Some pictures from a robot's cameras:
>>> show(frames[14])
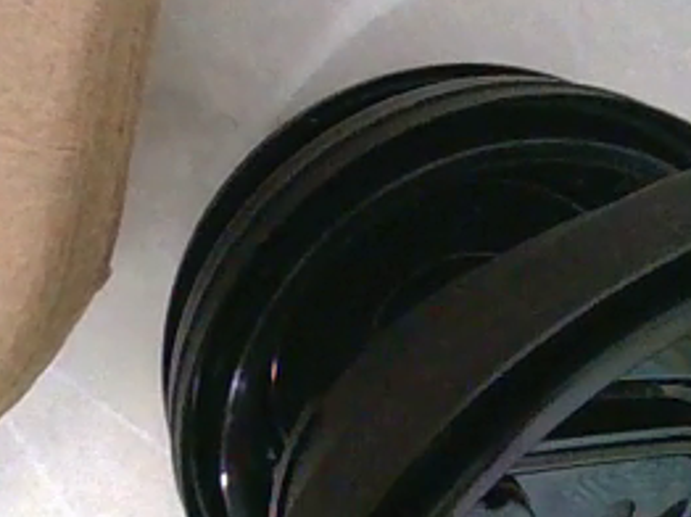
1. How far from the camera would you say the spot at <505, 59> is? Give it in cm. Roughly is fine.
18
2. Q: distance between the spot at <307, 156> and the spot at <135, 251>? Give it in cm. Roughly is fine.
6
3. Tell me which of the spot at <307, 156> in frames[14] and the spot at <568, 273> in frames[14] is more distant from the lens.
spot at <307, 156> in frames[14]
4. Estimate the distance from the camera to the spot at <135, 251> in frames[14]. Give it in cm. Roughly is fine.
17
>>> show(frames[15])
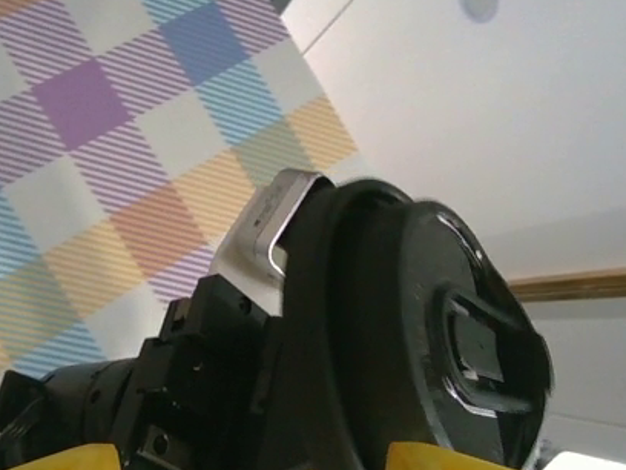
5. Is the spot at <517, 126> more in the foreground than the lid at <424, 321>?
No
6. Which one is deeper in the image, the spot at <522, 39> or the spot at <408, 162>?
spot at <408, 162>
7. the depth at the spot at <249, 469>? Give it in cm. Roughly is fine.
18
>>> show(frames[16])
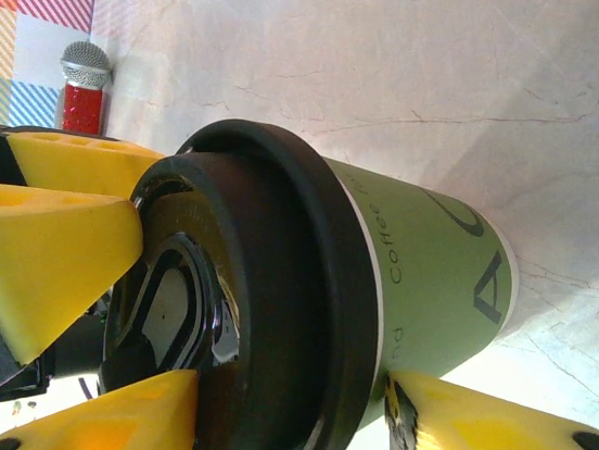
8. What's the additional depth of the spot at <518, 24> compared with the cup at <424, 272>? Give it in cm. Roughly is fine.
5
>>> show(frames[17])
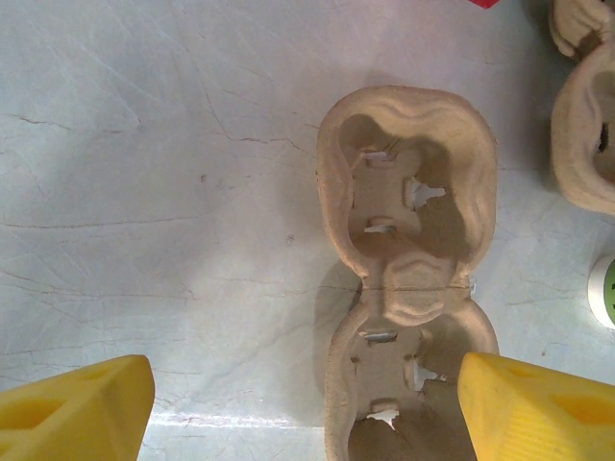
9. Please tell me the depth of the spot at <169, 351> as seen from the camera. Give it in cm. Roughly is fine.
20
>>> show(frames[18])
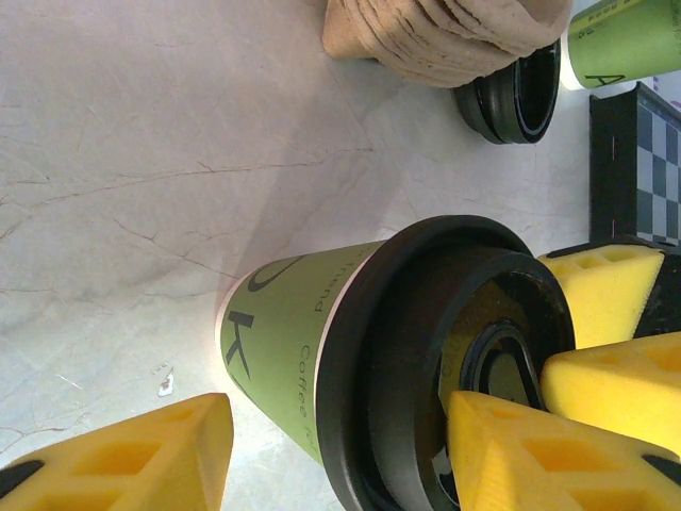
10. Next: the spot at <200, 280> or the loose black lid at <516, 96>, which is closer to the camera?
spot at <200, 280>
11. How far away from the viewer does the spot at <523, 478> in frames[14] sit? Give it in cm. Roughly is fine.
11
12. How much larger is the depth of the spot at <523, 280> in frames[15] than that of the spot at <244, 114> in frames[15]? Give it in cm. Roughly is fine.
165
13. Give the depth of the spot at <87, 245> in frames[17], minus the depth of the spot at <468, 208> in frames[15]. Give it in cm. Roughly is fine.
-224
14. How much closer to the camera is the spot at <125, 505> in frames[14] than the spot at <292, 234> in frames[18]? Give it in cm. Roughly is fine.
3
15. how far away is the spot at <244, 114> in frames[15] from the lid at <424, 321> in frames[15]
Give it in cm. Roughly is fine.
65
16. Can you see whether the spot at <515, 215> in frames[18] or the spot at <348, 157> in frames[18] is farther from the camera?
spot at <515, 215> in frames[18]
